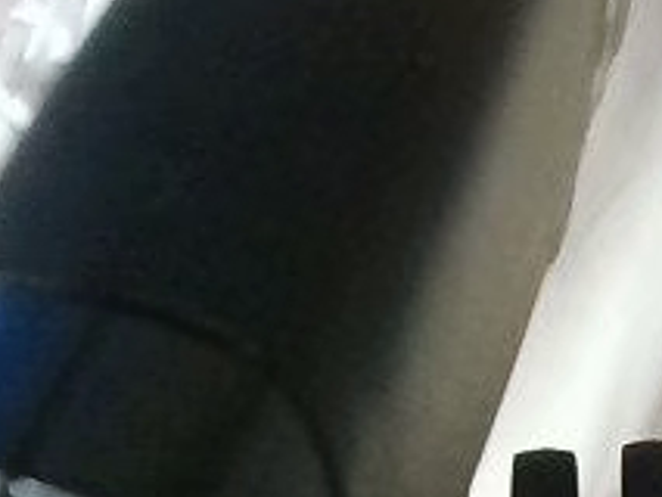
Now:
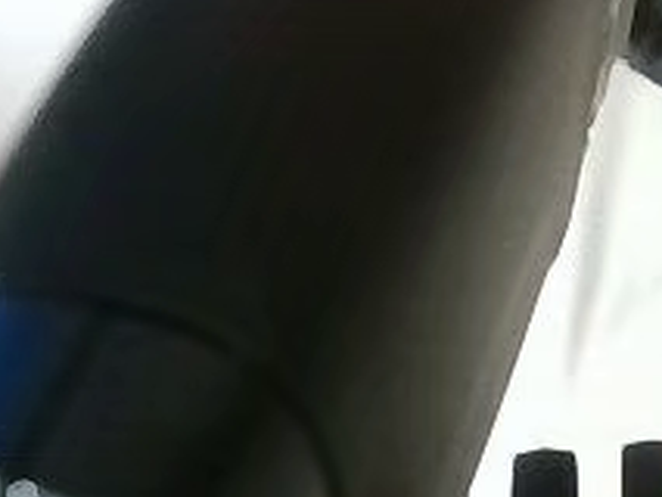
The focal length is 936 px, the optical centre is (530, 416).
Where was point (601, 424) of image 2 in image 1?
hidden
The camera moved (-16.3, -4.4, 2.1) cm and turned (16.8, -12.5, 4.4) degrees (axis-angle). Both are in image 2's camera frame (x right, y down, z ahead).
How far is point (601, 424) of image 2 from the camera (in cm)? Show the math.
Same point in image 1: hidden, so can't triangulate
Depth ≈ 64.8 cm
